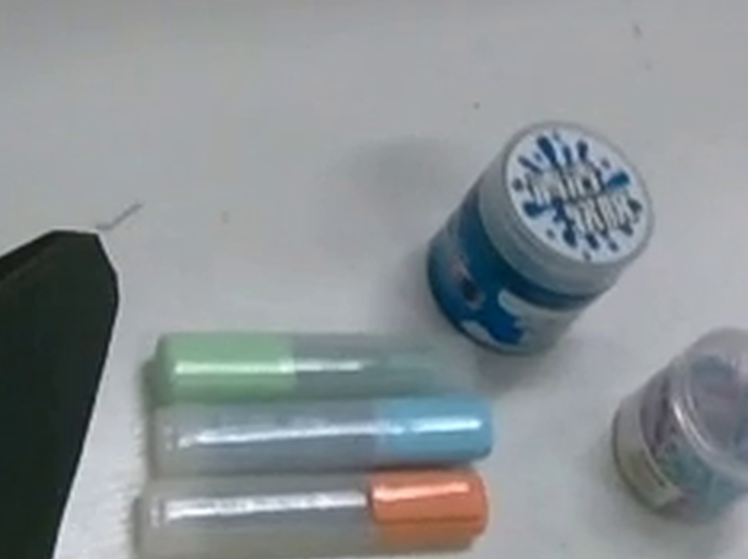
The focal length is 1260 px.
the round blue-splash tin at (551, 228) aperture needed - 6.1cm
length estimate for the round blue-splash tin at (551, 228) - 9.0cm
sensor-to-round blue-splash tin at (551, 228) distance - 44.4cm
